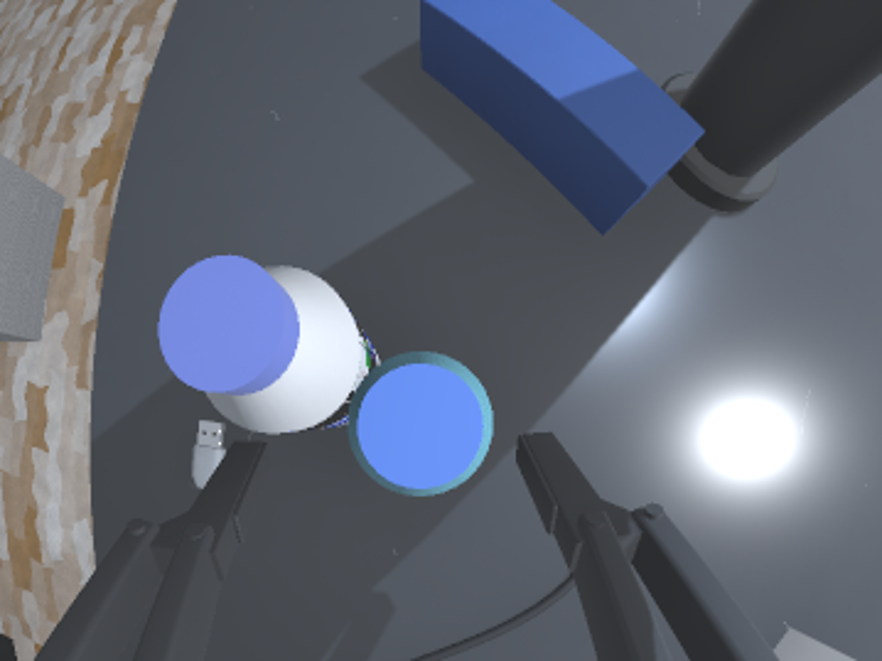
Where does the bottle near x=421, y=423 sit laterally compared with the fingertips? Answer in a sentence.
I'd say 0.6 cm to the right.

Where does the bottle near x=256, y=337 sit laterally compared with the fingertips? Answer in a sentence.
I'd say 2.9 cm to the left.

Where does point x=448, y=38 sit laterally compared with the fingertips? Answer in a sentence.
I'd say 2.9 cm to the right.

